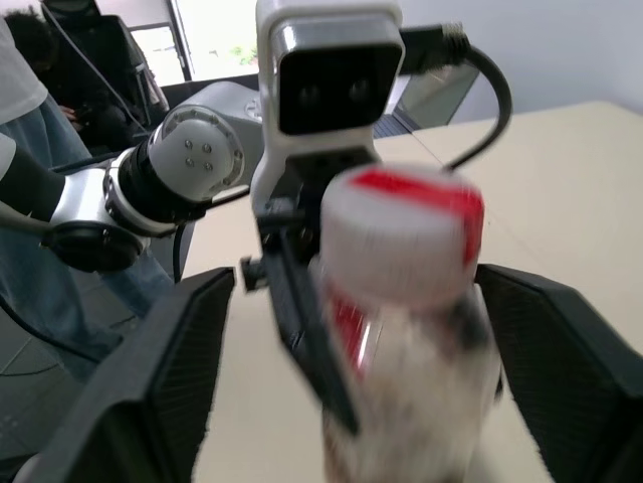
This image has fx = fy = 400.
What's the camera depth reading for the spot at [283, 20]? 4.9 inches
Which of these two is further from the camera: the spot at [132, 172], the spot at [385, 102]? the spot at [132, 172]
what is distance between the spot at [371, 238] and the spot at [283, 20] 3.1 inches
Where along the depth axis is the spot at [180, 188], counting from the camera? 10.4 inches
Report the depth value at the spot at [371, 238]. 3.6 inches
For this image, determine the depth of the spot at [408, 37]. 5.5 inches
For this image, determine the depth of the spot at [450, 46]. 5.8 inches
